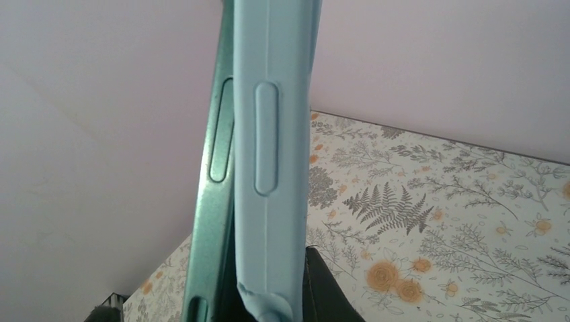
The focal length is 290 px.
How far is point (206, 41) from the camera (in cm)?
69.1
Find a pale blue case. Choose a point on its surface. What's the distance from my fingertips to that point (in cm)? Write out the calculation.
Where the fingertips would meet: at (292, 266), depth ~ 9.5 cm
Pale blue case: at (275, 23), depth ~ 4.8 cm
Forward = object depth - fingertip depth = 4.8 - 9.5 = -4.7 cm
Right of the fingertips ~ -0.4 cm
Down from the fingertips ~ -5.7 cm
Total distance = sqrt(forward**2 + right**2 + down**2) = sqrt((-4.7)**2 + (-0.4)**2 + (-5.7)**2) = 7.4 cm
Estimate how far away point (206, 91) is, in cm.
72.5
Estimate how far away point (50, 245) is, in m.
0.65
